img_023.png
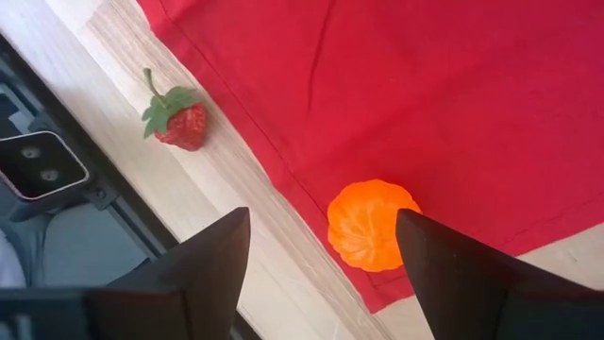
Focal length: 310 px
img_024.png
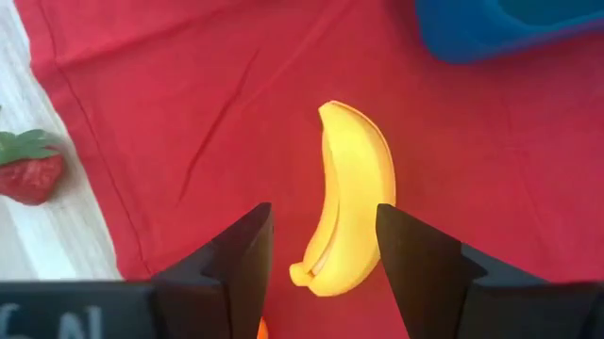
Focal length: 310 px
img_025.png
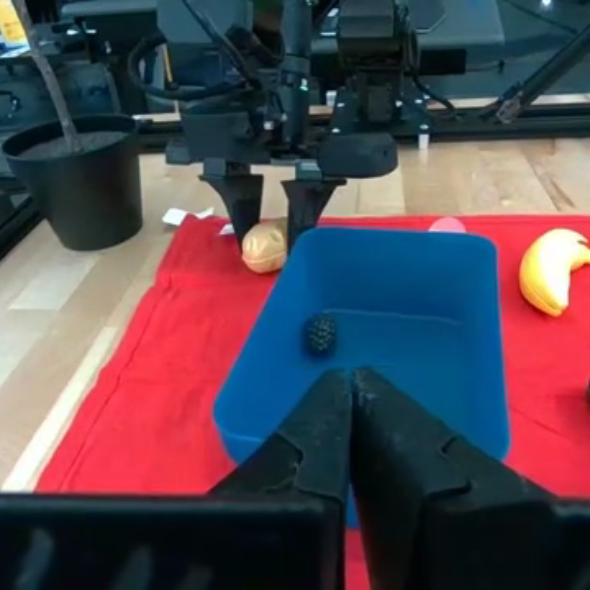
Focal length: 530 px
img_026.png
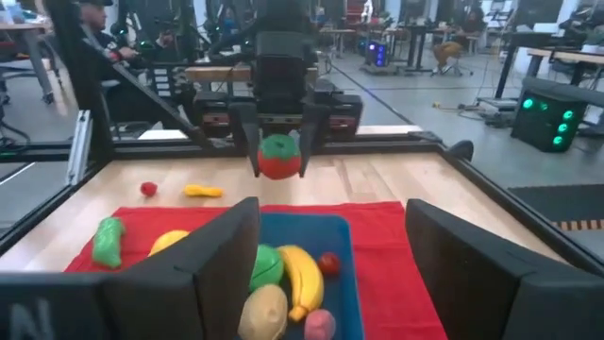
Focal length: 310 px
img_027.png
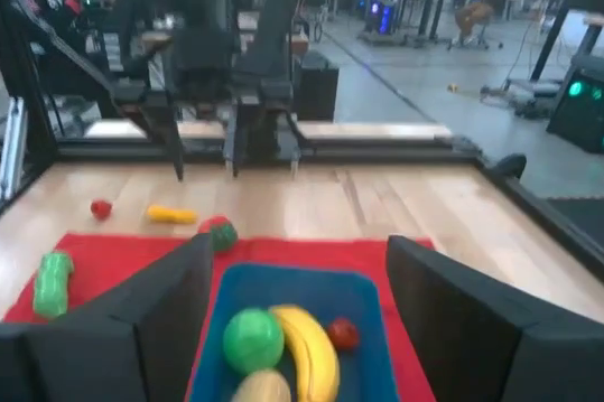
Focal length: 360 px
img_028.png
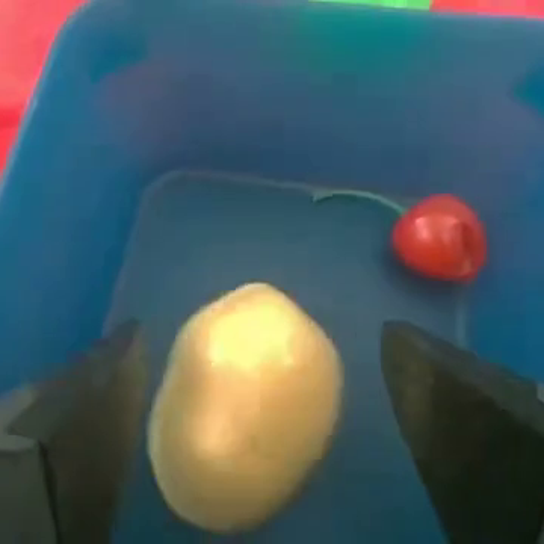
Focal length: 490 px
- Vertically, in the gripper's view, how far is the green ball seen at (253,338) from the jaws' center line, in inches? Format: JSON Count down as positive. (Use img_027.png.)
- {"down_in": 5.4}
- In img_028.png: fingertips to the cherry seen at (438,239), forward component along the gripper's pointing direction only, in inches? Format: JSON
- {"answer_in": 1.6}
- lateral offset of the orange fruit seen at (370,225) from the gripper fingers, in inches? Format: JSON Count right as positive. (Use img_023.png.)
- {"right_in": 1.0}
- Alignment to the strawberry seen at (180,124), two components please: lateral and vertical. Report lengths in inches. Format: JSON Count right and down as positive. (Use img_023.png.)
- {"right_in": -3.2, "down_in": -0.7}
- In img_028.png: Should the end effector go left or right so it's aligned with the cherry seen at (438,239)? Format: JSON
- {"answer": "right"}
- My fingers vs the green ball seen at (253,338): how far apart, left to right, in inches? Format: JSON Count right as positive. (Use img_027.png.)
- {"right_in": -0.7}
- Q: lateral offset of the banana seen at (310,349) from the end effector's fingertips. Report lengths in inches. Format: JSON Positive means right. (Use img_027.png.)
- {"right_in": 1.0}
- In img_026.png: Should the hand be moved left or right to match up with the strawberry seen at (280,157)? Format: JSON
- {"answer": "left"}
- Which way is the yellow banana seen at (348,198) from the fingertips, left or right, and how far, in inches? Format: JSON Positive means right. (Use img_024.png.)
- {"right_in": 0.4}
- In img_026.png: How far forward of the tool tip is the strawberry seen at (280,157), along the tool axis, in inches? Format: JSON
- {"answer_in": 6.9}
